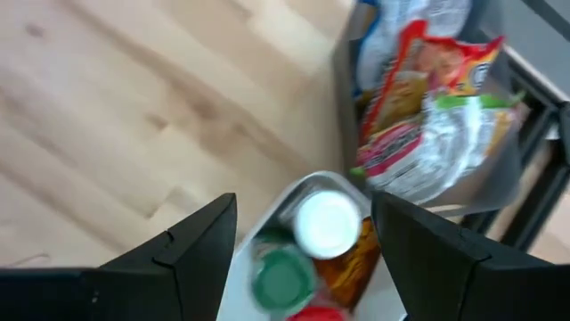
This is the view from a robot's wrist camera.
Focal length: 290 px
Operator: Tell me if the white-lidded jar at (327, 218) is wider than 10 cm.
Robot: no
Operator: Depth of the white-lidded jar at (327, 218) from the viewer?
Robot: ~7.8 in
